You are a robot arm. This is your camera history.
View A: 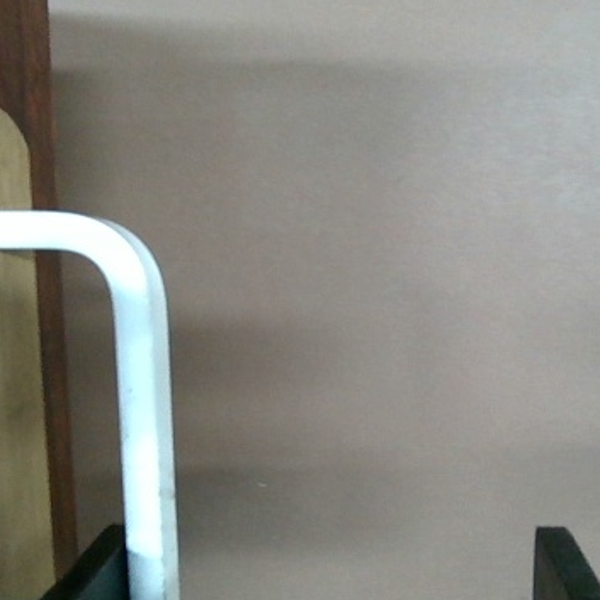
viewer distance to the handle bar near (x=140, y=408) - 5.2 inches
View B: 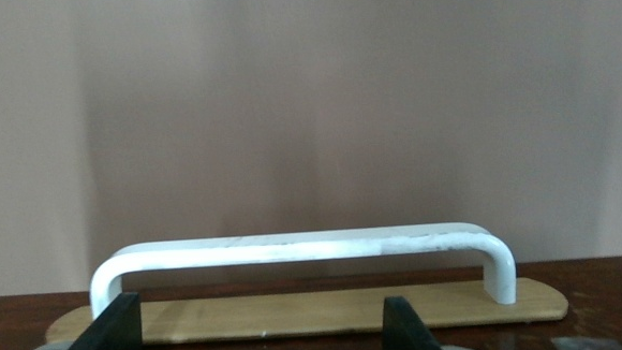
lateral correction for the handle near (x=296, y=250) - 0.5 inches right
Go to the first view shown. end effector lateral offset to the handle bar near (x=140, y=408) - 1.5 inches left
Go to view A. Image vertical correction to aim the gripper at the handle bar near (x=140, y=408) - up
